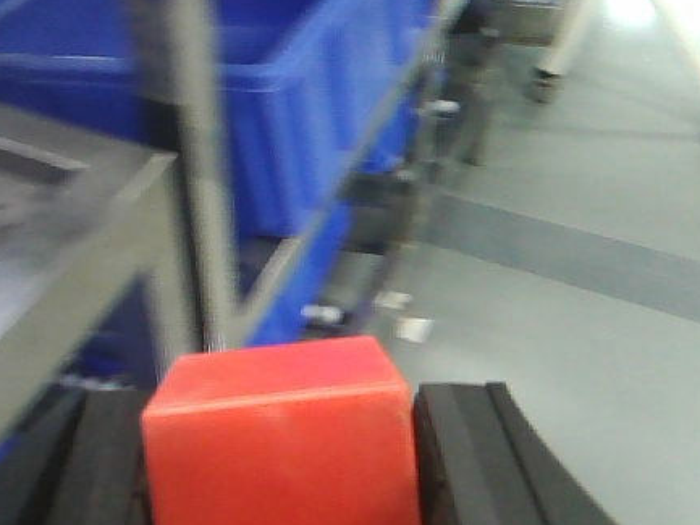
sensor-to-point (652, 472) distance: 135.9 centimetres.
distance from camera to point (26, 86): 70.2 centimetres.
farther from lens, point (7, 112) or point (516, 504): Point (7, 112).
sensor-to-point (209, 120) distance: 52.7 centimetres.
further back: point (451, 456) or point (303, 42): Point (303, 42).
straight-line distance point (451, 456) to point (26, 86): 70.2 centimetres.
